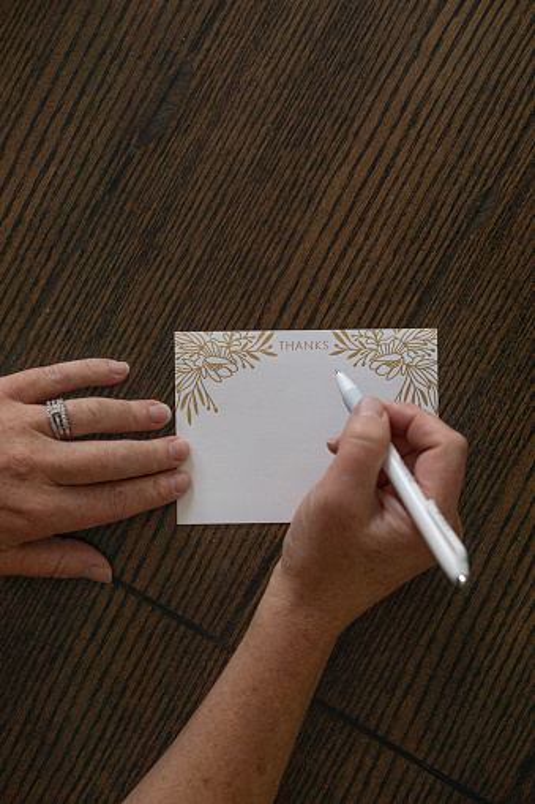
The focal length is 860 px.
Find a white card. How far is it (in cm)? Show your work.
Position in the image: (280, 411)
Edge pixels: (185, 465), (434, 332)
Apparent size = √((434 - 185)² + (465 - 332)²) = 282 px
Real size ≈ 16.3 cm
Depth = focal length × real size / apparent size = 860 × 16.3 / 282 = 49.7 cm
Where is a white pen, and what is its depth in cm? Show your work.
Position in the image: (419, 503)
Edge pixels: (336, 371), (466, 582)
Apparent size = √((466 - 336)² + (582 - 371)²) = 248 px
Real size ≈ 11.6 cm
Depth = focal length × real size / apparent size = 860 × 11.6 / 248 = 40.2 cm
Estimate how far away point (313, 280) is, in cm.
50.2
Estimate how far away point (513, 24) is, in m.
0.500
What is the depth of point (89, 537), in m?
0.501
